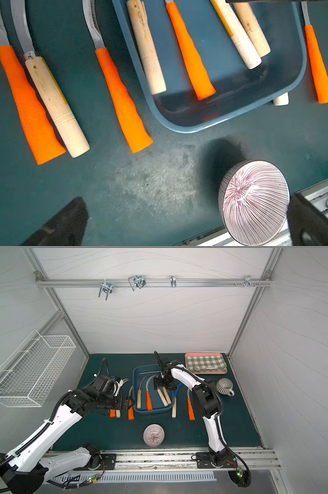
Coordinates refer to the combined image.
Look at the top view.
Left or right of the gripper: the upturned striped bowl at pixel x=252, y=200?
right
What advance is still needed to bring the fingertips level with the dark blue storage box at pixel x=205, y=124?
13.8 centimeters
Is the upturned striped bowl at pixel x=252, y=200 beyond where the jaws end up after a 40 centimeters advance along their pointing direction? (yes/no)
no
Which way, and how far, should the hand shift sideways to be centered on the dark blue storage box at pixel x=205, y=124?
3.0 centimeters to the right
